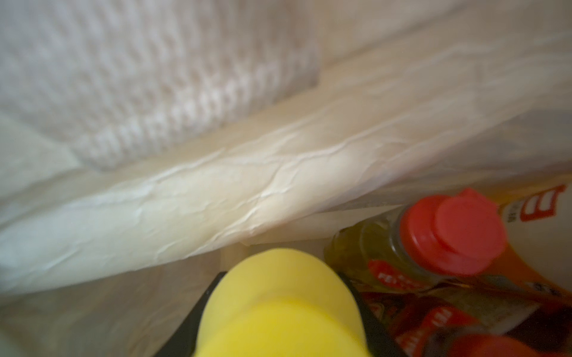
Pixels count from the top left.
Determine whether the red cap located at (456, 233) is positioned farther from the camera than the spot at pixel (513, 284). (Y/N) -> N
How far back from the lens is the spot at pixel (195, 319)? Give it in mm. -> The camera is 72 millimetres from the spot at pixel (195, 319).
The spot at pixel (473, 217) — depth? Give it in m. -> Maybe 0.070 metres.
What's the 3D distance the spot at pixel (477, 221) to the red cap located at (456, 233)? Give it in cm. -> That's roughly 0.8 centimetres.
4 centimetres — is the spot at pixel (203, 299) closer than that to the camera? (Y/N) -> N
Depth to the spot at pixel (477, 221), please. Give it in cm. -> Close to 7.0 centimetres.
